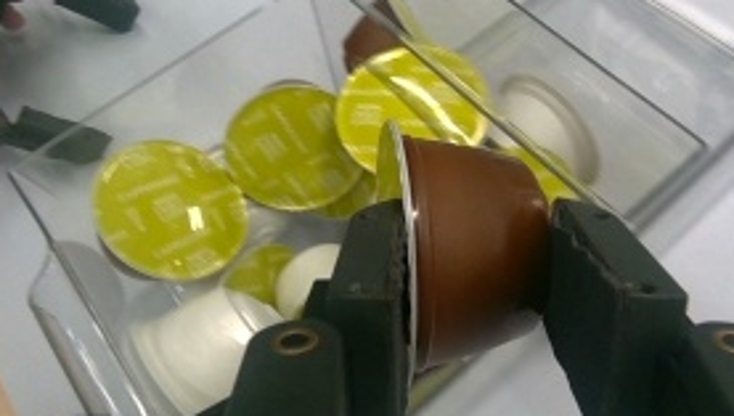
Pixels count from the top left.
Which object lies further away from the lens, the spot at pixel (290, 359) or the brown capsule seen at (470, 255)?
brown capsule seen at (470, 255)
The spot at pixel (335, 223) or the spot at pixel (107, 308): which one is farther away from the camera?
spot at pixel (335, 223)
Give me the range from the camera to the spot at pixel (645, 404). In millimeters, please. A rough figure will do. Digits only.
72
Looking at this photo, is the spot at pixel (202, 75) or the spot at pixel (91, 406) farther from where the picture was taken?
spot at pixel (202, 75)
